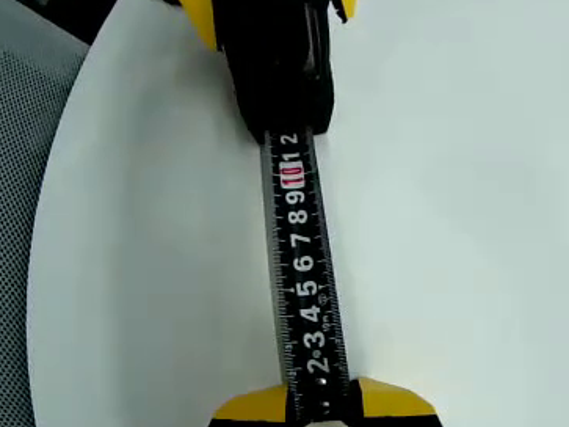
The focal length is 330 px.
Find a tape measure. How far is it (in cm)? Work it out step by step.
Pixel: (311, 335)
Edges: (274, 280), (333, 271)
Apparent size = √((333 - 274)² + (280 - 271)²) = 60 px
Actual size ≈ 2.3 cm
Distance from the camera = focal length · actual size / apparent size = 330 · 2.3 / 60 = 12.6 cm
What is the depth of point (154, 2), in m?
0.23
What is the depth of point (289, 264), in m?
0.13
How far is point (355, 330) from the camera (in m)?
0.13
